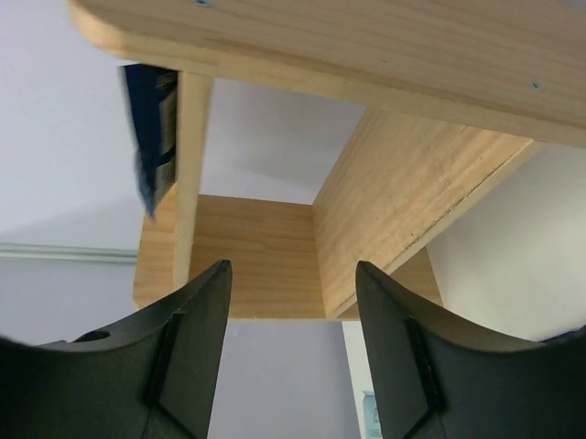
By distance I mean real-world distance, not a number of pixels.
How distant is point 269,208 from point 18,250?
686 mm

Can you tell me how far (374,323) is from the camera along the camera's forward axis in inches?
4.64

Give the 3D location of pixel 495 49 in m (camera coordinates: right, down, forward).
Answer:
(0.136, -0.119, 0.242)

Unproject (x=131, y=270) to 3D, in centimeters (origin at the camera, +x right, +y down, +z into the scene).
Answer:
(-43.0, 12.2, 92.8)

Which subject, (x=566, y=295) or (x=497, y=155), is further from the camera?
(x=566, y=295)

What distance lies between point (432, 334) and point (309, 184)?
693 mm

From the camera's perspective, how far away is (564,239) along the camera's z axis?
411mm

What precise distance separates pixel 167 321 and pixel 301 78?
0.13 m

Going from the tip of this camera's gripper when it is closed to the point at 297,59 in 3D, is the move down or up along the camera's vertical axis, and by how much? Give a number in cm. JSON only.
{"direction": "up", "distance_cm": 9.6}

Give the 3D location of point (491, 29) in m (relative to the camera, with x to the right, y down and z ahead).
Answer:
(0.142, -0.141, 0.258)

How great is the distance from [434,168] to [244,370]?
0.73 metres

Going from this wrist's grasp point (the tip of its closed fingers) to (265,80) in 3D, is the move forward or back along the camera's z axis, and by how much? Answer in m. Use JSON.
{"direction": "forward", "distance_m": 0.022}

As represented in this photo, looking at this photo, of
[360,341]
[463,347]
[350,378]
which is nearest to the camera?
[463,347]

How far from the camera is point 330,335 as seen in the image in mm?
982

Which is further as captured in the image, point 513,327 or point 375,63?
point 513,327

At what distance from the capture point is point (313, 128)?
627 millimetres

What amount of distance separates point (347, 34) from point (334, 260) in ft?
1.16

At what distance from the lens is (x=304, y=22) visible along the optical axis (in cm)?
18.7

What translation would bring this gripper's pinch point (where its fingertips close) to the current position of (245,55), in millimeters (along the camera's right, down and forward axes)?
(-21, -95, 10)

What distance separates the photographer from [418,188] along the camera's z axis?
1.102 feet

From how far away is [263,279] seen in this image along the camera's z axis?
524mm

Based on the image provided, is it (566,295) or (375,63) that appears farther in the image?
(566,295)

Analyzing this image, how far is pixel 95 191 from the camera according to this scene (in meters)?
0.74

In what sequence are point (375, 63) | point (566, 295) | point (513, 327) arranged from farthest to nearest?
point (513, 327), point (566, 295), point (375, 63)

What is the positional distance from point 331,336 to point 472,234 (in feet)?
1.80

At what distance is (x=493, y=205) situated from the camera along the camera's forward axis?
0.52m

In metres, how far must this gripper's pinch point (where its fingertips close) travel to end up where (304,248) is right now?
0.42
